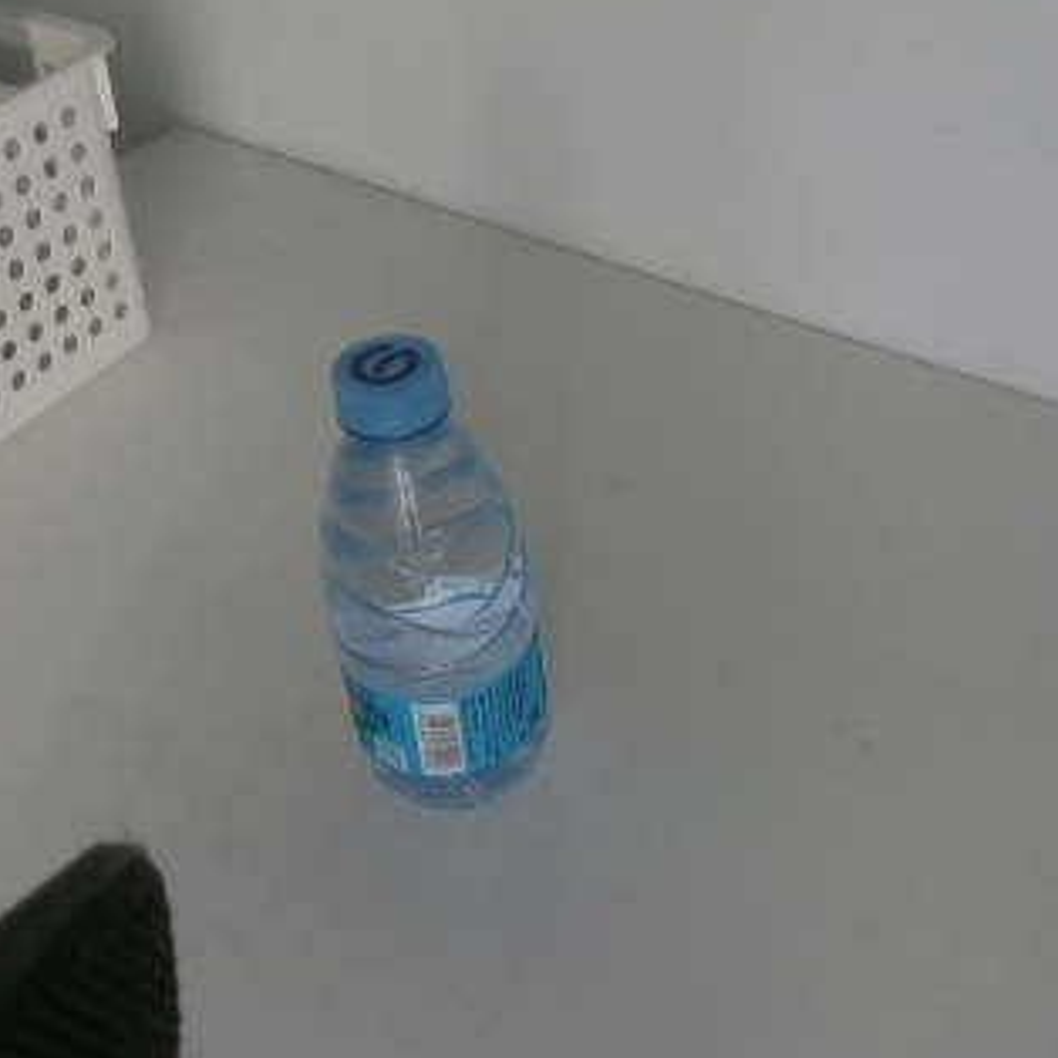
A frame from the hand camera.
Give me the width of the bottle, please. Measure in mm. 59 millimeters
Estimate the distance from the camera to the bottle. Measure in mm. 436 millimeters
